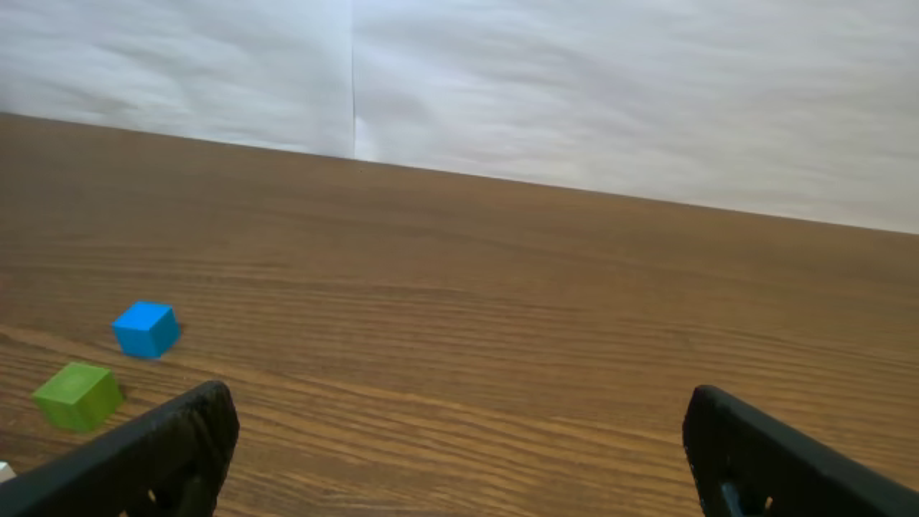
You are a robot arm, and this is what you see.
Sideways, where's the blue cube at (145, 329) compared to the fingertips, in cm?

21.1 to the left

How big is the gap between the gripper tips and the green cube at (79, 395), in cm? Number only.

26.6

How far should I advance the hand so its fingertips are level with the blue cube at (145, 329), in cm? Number only.

17.6

